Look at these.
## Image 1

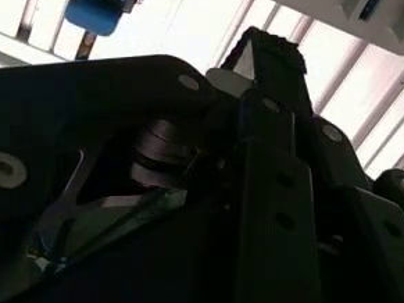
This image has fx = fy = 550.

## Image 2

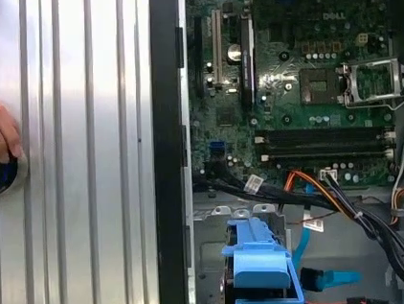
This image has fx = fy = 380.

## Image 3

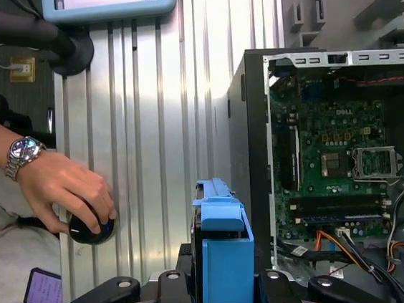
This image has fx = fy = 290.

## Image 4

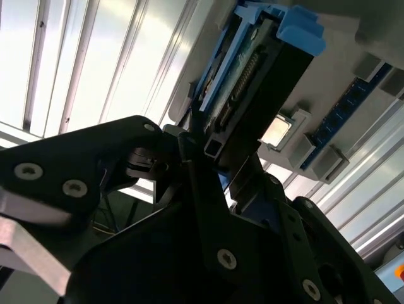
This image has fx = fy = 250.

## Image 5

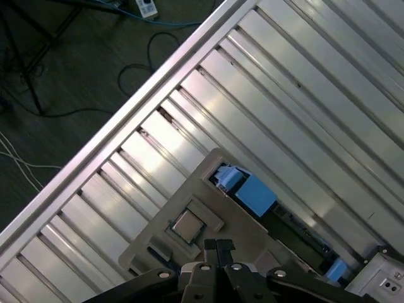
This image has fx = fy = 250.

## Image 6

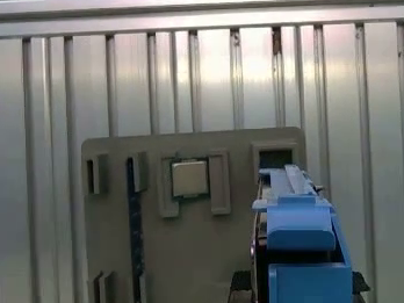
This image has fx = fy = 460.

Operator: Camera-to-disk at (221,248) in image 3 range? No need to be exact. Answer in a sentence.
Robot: The disk at (221,248) in image 3 appears at a camera distance of 12 cm.
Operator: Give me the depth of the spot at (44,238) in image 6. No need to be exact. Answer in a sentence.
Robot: Judging by eye, the spot at (44,238) in image 6 is 47 cm from the camera.
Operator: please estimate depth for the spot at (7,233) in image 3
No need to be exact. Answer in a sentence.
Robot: The distance between the camera and the spot at (7,233) in image 3 comes out to 69 cm.
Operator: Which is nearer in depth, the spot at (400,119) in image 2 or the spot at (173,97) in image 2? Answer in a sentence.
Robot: Between the spot at (400,119) in image 2 and the spot at (173,97) in image 2, the one closer to the camera is the spot at (173,97) in image 2.
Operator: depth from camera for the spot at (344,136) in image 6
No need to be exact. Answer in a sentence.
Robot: From where the picture was taken, the spot at (344,136) in image 6 is about 43 cm away.
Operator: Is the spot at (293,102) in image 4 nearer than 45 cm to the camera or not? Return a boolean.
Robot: true
